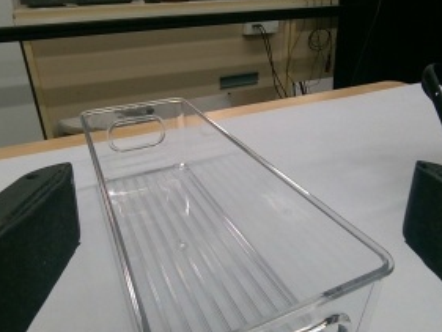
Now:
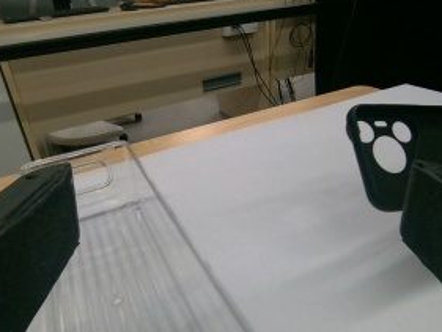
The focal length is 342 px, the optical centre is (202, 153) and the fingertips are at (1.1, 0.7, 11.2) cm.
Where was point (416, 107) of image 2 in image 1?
out of view
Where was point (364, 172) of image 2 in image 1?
out of view
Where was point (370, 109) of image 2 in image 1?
out of view
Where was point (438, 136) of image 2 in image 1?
out of view
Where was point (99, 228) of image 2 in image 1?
[151, 186]
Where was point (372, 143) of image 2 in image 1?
out of view
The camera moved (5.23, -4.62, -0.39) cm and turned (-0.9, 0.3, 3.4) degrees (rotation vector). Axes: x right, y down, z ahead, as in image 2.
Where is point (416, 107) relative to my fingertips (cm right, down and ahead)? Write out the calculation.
In image 1: out of view, so can't triangulate
Depth by eye ≈ 26.4 cm
Right of the camera ≈ 16.7 cm
Down from the camera ≈ -3.6 cm
From the fingertips = (right, down, depth) − fingertips = (16.7, -3.6, 26.4) − (1.1, 0.7, 11.2) = (15.6, -4.3, 15.2) cm
Between the fingers? no
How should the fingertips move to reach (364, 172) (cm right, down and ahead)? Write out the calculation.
In image 1: out of view, so can't triangulate
Depth by eye ≈ 23.4 cm
Right of the camera = (x − centre x) × depth / focal length = (364 − 202) × 23.4 / 342 = 11.1 cm
Down from the camera = (y − centre y) × depth / focal length = (172 − 153) × 23.4 / 342 = 1.3 cm
From the fingertips = (right, down, depth) − fingertips = (11.1, 1.3, 23.4) − (1.1, 0.7, 11.2) = (10.0, 0.6, 12.2) cm
Between the fingers? no
